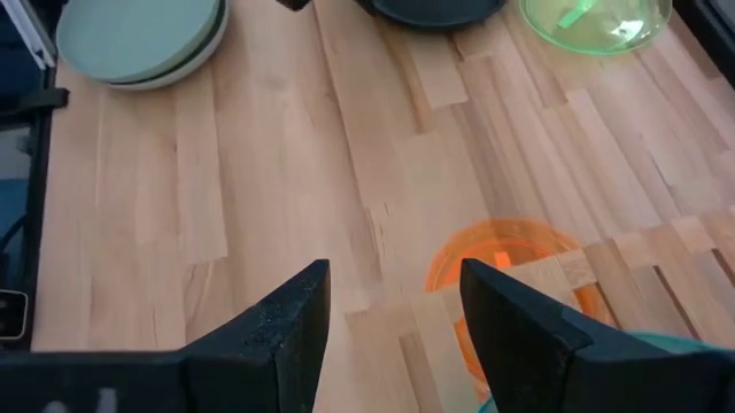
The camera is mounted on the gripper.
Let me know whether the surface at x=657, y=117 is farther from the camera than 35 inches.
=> No
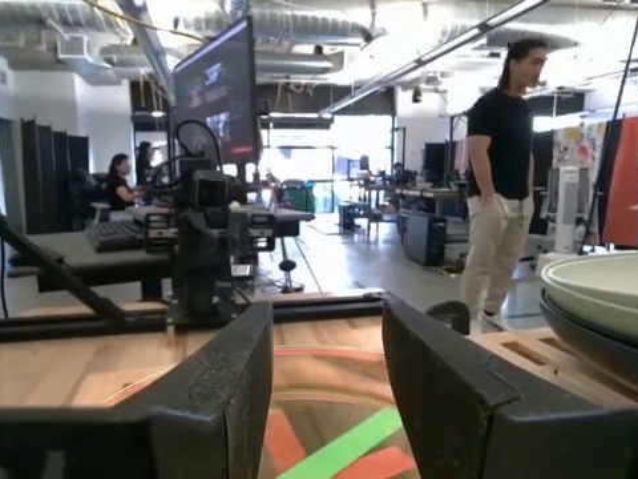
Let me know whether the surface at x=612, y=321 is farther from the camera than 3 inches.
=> Yes
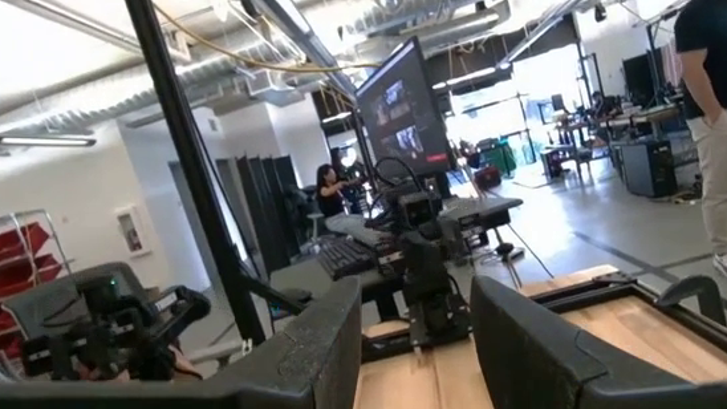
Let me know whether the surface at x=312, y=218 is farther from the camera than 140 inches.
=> Yes
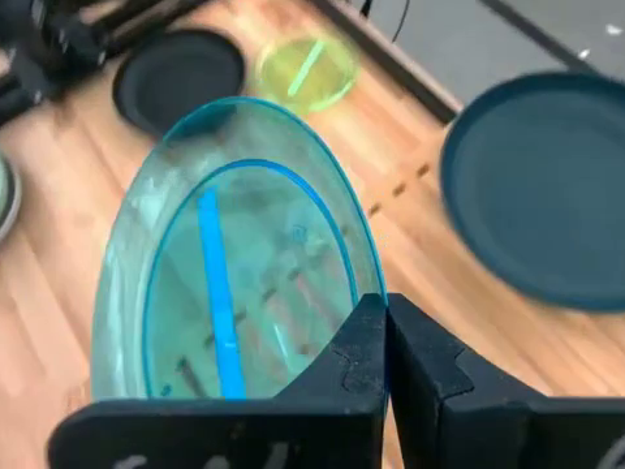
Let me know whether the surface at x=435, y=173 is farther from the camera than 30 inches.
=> No
